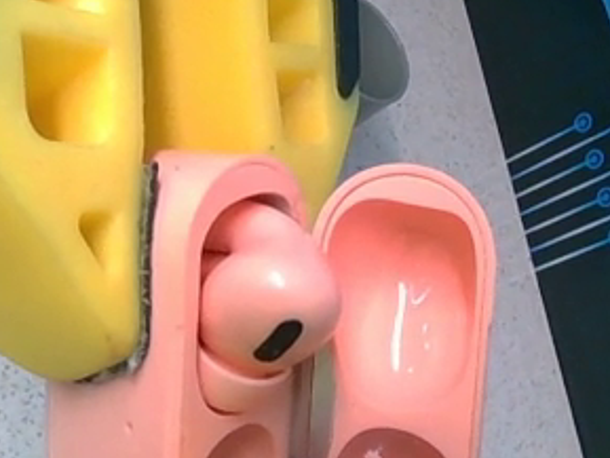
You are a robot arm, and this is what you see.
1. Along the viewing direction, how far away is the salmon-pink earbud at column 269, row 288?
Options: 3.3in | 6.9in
3.3in
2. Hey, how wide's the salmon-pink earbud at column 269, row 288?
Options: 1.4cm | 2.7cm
1.4cm
